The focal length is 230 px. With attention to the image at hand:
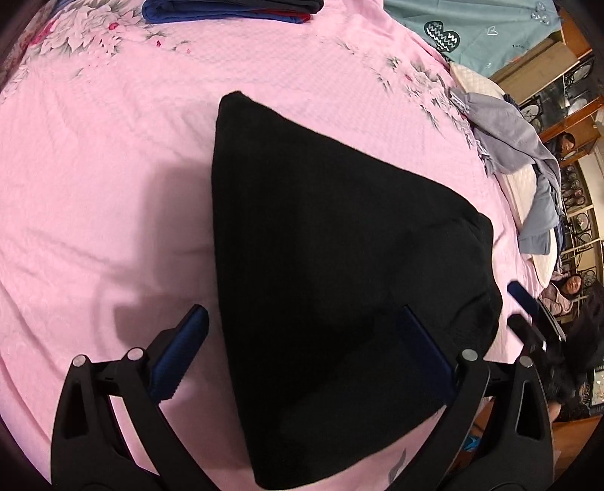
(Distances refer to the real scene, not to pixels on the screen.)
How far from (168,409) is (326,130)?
0.811 ft

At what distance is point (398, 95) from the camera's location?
0.891ft

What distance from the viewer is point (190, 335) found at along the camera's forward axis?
0.087 m

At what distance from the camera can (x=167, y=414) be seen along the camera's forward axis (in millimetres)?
94

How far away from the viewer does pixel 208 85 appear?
0.505 ft

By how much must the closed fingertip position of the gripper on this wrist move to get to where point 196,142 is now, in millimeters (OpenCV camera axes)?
(-74, -104, 12)

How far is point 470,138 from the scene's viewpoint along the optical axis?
0.385 metres

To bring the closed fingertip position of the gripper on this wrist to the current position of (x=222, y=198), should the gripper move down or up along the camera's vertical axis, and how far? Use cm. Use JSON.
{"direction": "up", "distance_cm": 6.0}

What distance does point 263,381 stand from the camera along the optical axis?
0.345 feet

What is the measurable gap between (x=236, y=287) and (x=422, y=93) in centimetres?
42.8

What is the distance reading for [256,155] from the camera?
134mm

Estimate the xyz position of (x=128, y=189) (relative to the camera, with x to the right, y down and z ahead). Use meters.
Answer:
(-0.111, -0.033, 0.117)

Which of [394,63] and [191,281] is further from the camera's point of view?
[394,63]

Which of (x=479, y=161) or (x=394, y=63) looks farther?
(x=479, y=161)

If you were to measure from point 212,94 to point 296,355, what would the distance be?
7.76 inches

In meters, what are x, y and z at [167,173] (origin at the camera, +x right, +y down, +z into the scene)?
(-0.088, -0.044, 0.130)

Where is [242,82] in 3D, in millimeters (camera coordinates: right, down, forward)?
(-52, -142, 168)

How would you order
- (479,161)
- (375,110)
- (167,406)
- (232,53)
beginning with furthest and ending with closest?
(479,161)
(375,110)
(232,53)
(167,406)

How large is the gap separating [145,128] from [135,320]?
0.431 ft

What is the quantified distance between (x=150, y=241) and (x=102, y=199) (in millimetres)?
48

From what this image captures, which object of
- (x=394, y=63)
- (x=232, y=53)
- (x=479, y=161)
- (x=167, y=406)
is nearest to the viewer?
(x=167, y=406)

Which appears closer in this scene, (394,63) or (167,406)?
(167,406)

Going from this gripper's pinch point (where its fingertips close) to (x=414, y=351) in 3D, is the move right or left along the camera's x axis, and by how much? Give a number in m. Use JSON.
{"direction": "right", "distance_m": 0.049}

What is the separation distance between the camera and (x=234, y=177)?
0.131 metres

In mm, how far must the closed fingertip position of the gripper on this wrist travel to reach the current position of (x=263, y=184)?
71

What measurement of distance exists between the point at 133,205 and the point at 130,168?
0.028m

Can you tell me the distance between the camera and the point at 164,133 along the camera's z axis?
0.133 metres
